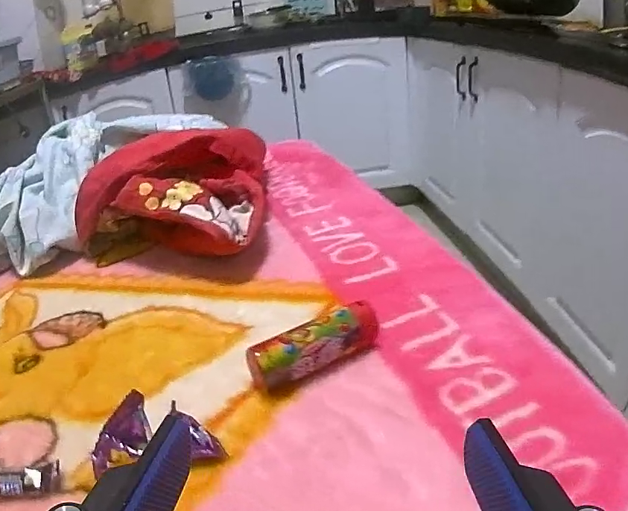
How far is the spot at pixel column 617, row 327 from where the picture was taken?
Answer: approx. 0.732 m
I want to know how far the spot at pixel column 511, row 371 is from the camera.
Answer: approx. 0.286 m
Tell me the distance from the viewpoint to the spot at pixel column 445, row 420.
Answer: approx. 0.257 m
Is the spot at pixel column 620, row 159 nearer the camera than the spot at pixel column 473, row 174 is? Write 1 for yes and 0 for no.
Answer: 1
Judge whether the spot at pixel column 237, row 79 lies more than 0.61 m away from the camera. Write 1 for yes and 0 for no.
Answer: 1
